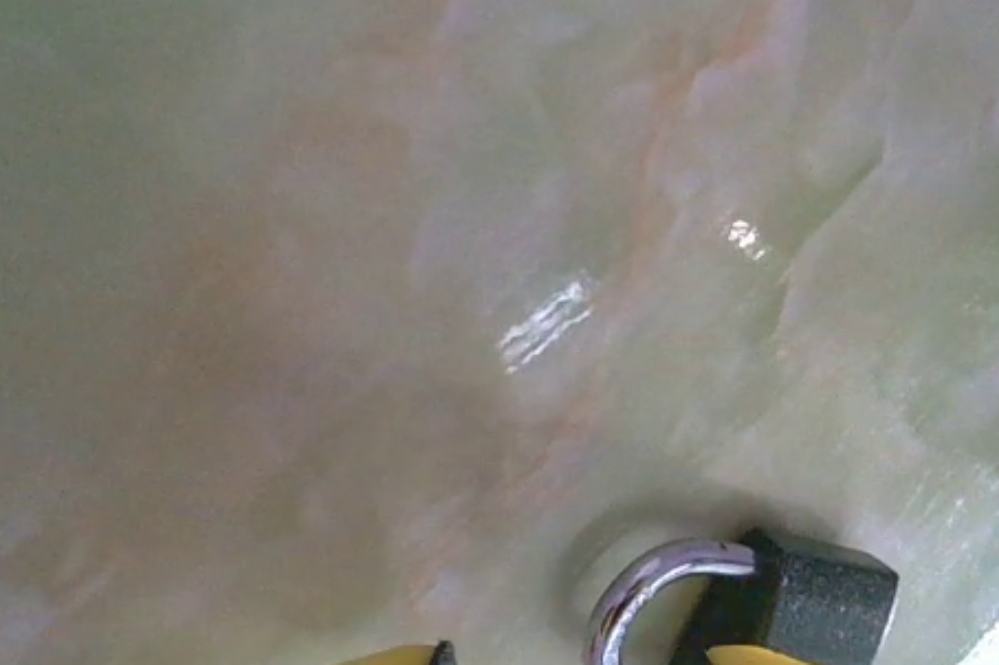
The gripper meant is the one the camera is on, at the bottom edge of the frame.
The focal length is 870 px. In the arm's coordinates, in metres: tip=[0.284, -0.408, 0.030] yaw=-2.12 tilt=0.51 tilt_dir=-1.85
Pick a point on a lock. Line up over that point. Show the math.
Lock: pixel (808, 600)
Spot straight below the gripper: (516, 559)
Offset right in the picture ≈ 0.041 m
Offset up in the picture ≈ -0.014 m
Picture right, in the arm's axes = (cos(yaw), sin(yaw)) = (cos(-2.12), sin(-2.12)) = (-0.522, -0.853)
Picture up, in the arm's axes = (-sin(yaw), cos(yaw)) = (0.853, -0.522)
Move = offset right × picture right + offset up × picture up = 0.041 × (-0.522, -0.853) + (-0.014) × (0.853, -0.522) = (-0.033, -0.028) m
New position = tip + move = (0.284, -0.408) + (-0.033, -0.028) = (0.251, -0.436) m
Length of the move = √((-0.033)² + (-0.028)²) = 0.043 m
Lined up before the move (within 0.02 m)? 0.043 ≥ 0.02, so no
